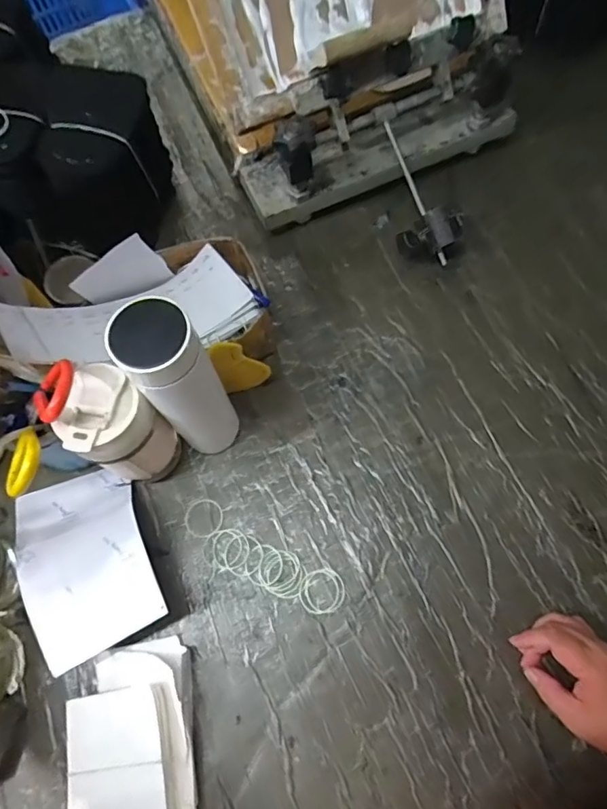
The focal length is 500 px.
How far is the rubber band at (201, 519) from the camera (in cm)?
54.7
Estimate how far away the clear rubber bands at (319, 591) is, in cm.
51.3
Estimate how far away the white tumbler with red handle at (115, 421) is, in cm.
48.5
